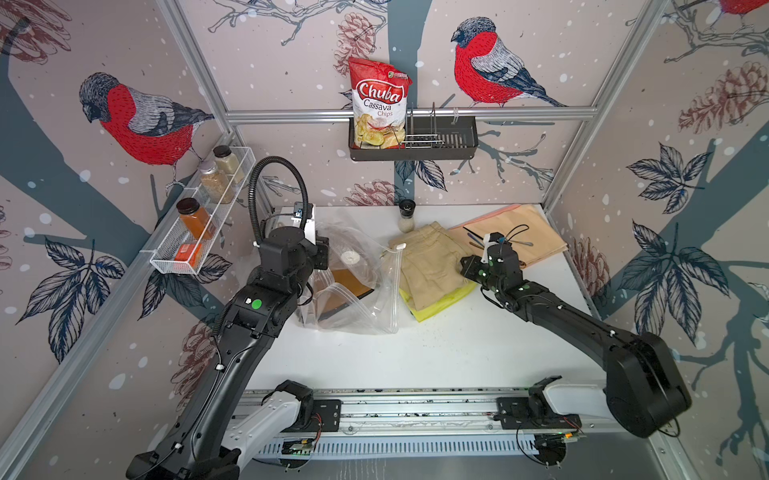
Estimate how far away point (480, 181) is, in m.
1.22
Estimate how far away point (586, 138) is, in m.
1.00
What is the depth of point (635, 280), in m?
0.83
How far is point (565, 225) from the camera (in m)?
1.16
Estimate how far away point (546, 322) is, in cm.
57.0
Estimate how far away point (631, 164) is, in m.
0.83
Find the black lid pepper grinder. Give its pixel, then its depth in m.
(407, 206), 1.078 m
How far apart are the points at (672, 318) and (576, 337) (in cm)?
42.9
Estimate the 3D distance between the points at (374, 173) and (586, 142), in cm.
76.6
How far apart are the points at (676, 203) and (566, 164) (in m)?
0.44
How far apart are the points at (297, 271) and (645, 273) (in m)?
0.91
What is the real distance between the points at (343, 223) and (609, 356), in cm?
94.0
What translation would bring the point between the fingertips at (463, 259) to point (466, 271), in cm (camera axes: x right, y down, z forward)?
-1.9, 2.0, -11.0
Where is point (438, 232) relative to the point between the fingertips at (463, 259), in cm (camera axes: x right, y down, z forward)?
-6.2, -8.2, 9.3
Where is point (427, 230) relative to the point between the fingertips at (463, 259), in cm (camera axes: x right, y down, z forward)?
-9.6, -9.0, 12.6
